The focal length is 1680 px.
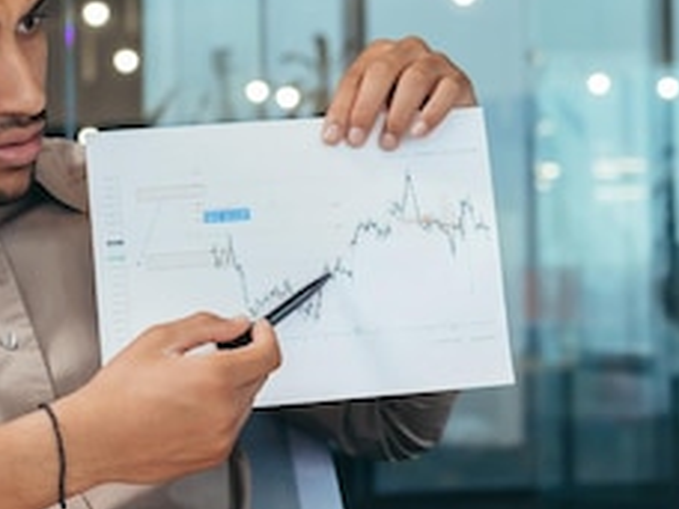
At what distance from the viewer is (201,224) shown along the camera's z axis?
4.94 feet

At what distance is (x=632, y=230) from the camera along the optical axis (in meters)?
4.78

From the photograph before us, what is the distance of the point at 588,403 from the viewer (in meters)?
4.86

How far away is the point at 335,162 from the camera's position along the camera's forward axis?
153cm

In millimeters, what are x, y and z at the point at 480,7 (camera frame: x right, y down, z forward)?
(399, -697, 4770)

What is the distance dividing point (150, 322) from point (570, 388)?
3487mm

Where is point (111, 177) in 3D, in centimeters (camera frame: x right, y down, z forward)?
(-21, -7, 151)

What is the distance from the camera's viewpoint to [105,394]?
1322mm

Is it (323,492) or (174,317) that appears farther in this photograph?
(323,492)

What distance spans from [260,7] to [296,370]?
10.6 feet

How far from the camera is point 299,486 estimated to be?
69.6 inches

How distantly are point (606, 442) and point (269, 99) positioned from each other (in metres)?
1.38

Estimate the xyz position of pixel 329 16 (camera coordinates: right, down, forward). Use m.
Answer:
(-0.03, -0.66, 4.71)

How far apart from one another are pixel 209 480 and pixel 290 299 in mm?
267

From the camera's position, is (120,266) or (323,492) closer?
(120,266)

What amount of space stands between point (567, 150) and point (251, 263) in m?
3.36

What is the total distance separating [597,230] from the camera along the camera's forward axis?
4786 millimetres

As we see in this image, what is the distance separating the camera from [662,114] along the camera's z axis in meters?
4.76

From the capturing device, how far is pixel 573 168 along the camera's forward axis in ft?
15.6

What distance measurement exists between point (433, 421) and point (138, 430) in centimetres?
55
